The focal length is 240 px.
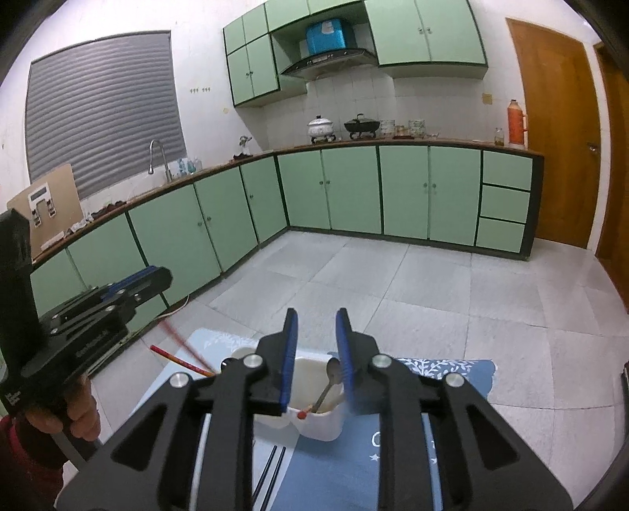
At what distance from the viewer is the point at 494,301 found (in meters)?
1.060

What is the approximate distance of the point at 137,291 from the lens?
13.6cm

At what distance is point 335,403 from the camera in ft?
0.707

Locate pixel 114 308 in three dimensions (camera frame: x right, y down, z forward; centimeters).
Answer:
(-11.7, 3.0, 10.1)

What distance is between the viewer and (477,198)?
4.282 feet

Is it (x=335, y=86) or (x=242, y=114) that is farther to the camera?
(x=242, y=114)

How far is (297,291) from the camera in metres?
1.475

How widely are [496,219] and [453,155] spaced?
1.744 ft

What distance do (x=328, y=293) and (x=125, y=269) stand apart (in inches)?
48.97

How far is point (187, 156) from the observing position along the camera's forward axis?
5.938 ft

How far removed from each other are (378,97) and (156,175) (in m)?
2.035

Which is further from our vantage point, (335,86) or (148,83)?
(335,86)

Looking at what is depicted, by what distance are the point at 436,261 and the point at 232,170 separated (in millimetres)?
1607

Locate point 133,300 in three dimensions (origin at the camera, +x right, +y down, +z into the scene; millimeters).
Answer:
(-127, 30, 130)

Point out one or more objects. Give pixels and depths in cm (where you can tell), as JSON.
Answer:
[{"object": "white two-compartment holder", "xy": [321, 427], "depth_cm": 23.2}, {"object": "blue patterned mat", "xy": [444, 370]}, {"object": "metal spoon", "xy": [330, 377], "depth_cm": 24.6}]

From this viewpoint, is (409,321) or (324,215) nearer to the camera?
(409,321)

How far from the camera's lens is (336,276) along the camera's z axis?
60.82 inches

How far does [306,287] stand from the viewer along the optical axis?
4.908 feet
